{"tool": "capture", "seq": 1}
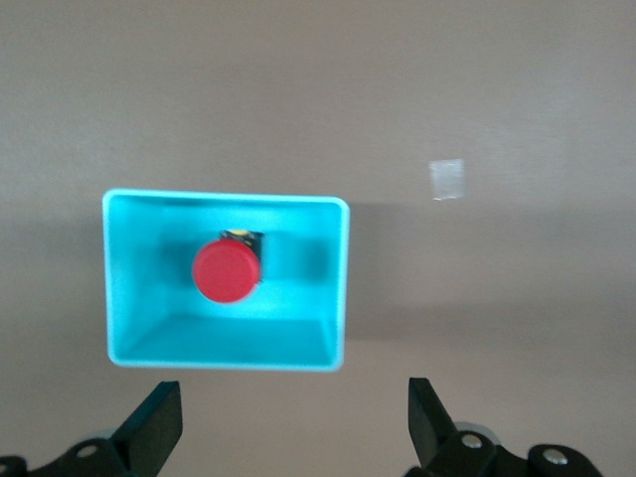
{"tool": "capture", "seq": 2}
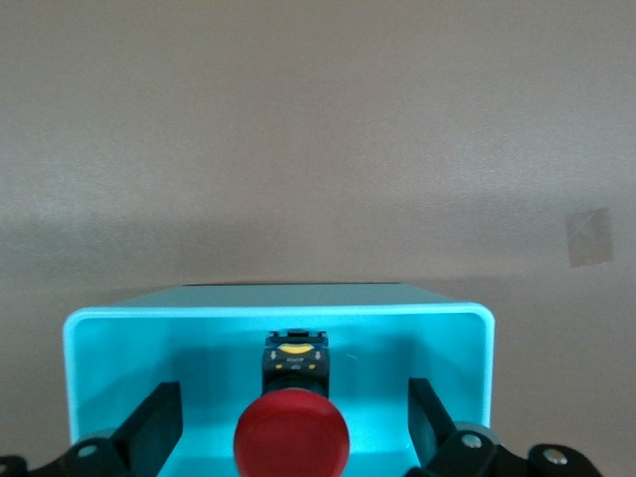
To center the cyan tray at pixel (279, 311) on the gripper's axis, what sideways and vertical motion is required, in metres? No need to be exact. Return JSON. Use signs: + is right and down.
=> {"right_m": 0.00, "down_m": -0.04}
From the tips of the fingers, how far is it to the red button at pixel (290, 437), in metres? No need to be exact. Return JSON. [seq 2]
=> {"estimate_m": 0.03}
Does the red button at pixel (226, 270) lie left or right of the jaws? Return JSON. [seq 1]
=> {"estimate": "left"}
